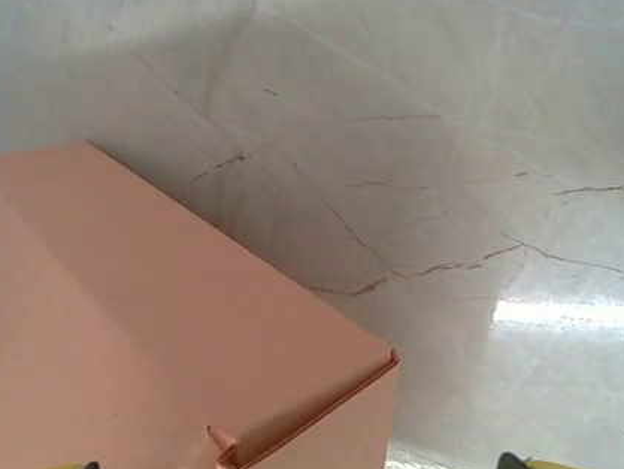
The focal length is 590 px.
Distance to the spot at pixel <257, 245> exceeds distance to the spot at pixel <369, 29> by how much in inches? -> The spot at pixel <257, 245> is farther by 1.8 in.
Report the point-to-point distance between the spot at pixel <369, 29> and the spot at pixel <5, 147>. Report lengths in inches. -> They're about 6.8 in apart.
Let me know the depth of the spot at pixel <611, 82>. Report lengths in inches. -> Looks like 4.7 in.
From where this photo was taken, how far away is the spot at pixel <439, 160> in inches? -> 5.6 in, roughly.
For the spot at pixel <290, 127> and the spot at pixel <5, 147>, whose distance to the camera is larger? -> The spot at pixel <5, 147> is farther.
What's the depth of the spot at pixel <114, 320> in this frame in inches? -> Approximately 4.6 in.
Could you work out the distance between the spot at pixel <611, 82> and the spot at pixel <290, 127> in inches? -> It's about 3.1 in.
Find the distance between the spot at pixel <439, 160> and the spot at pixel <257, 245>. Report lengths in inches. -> ~2.6 in
